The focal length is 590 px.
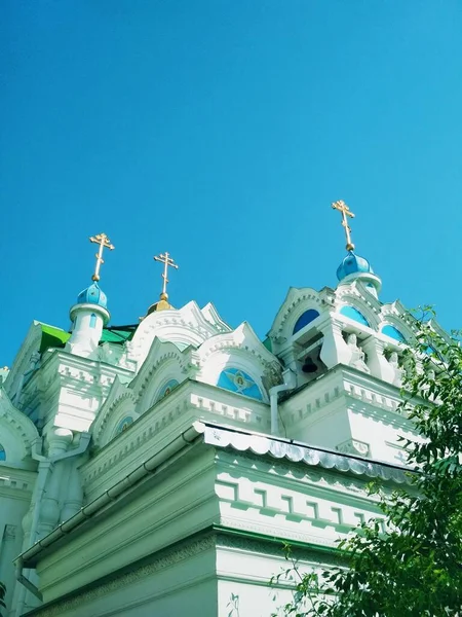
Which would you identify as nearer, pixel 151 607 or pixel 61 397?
pixel 151 607

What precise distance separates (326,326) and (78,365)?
6826mm

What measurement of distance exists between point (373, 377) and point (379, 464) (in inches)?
188

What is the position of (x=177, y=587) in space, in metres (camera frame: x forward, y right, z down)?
(5.04, -0.46, 2.37)

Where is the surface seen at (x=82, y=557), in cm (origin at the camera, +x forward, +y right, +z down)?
(712, -179, 300)

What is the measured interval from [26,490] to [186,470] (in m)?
9.35

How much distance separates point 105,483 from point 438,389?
32.5 ft

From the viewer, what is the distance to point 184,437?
529 centimetres

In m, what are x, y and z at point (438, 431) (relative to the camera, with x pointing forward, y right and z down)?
(4.44, 1.56, 0.92)

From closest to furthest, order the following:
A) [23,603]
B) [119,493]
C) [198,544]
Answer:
1. [198,544]
2. [119,493]
3. [23,603]

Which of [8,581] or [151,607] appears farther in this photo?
[8,581]

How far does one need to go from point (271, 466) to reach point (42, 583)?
446cm

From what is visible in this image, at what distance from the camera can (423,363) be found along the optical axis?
216 inches

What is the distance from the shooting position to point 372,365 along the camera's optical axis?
1227cm

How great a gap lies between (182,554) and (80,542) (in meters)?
2.61

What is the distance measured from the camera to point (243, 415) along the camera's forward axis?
37.9 ft

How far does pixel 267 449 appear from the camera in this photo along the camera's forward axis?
546cm

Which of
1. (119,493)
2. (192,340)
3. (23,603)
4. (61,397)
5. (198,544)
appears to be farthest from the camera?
(192,340)

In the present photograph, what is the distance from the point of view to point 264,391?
40.9ft

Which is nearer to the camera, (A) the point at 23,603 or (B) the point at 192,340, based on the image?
(A) the point at 23,603

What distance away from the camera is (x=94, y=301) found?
56.9ft

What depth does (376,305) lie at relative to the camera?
43.6 feet

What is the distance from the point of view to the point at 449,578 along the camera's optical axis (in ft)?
10.6
